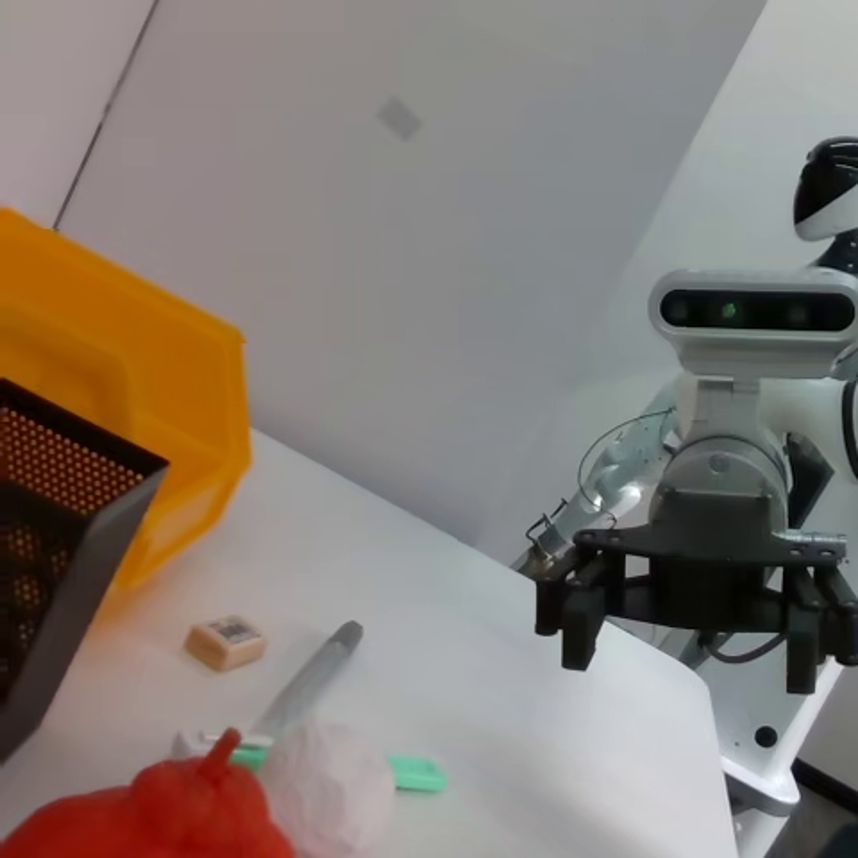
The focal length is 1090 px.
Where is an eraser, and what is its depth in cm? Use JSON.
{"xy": [227, 642], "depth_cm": 48.7}
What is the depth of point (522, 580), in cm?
82.6
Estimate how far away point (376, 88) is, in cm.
81.9
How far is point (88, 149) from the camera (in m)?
0.828
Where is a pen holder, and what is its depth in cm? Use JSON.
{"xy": [77, 487], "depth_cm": 37.6}
